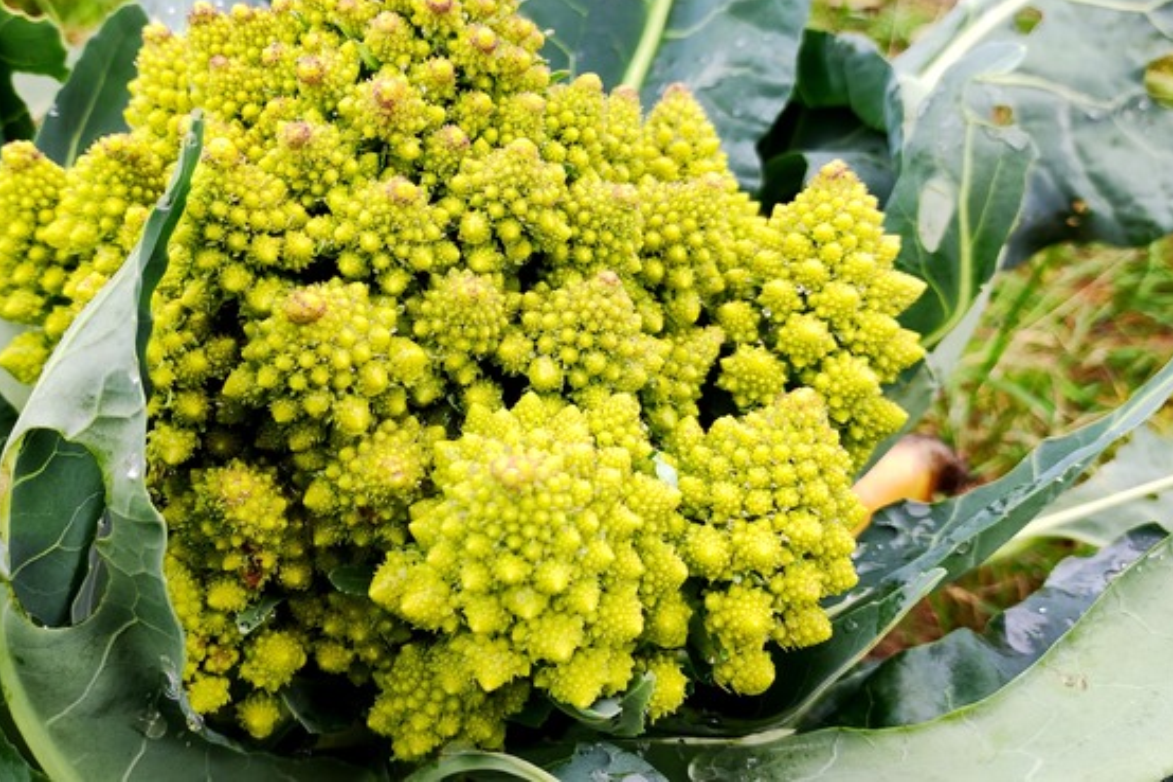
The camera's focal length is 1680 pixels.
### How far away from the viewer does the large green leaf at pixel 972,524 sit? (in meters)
0.319 m.

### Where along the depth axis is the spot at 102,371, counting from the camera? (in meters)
0.262 m.

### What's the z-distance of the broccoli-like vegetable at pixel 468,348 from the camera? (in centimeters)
28.9 cm.

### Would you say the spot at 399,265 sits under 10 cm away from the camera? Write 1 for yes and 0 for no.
0

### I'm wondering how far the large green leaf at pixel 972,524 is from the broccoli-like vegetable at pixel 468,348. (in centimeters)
10.5 cm.

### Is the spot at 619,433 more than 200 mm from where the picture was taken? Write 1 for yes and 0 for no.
1

